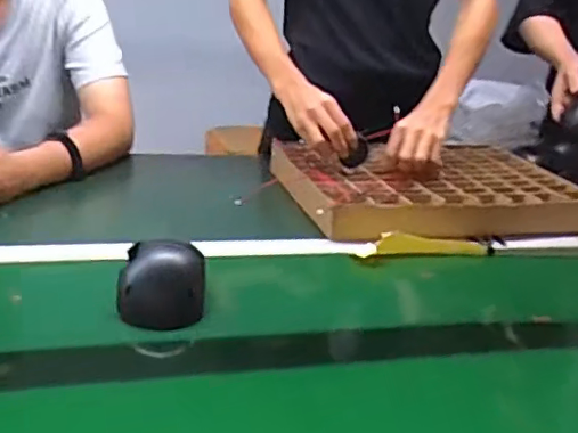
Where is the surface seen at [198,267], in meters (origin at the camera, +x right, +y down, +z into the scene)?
(-0.097, 0.055, 0.699)

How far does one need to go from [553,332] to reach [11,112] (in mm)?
1028

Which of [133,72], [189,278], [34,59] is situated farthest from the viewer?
[133,72]

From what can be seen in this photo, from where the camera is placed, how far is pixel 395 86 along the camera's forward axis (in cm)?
107.4

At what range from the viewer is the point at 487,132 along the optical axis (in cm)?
188.0

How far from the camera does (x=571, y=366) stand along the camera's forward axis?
3.292ft

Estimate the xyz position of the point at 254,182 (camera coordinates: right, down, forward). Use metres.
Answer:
(-0.064, -0.063, 1.208)

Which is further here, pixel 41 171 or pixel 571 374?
pixel 571 374

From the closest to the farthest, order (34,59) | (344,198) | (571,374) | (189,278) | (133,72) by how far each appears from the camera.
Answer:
(189,278)
(344,198)
(571,374)
(34,59)
(133,72)

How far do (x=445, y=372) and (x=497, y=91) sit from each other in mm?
1474

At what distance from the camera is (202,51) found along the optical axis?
2.262m

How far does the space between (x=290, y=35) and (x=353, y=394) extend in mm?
627

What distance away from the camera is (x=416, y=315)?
4.114 ft

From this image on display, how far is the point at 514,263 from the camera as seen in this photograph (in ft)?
3.702

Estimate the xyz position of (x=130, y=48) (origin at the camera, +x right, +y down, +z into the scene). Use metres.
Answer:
(-0.562, -0.597, 2.293)

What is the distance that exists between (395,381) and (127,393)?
1.444 ft

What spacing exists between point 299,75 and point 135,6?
1453 millimetres

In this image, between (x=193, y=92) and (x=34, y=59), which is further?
(x=193, y=92)

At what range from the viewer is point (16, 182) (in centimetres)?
86.5

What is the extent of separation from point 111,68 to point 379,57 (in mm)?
455

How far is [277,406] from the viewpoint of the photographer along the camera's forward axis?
108.7 cm

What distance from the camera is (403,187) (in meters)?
0.977
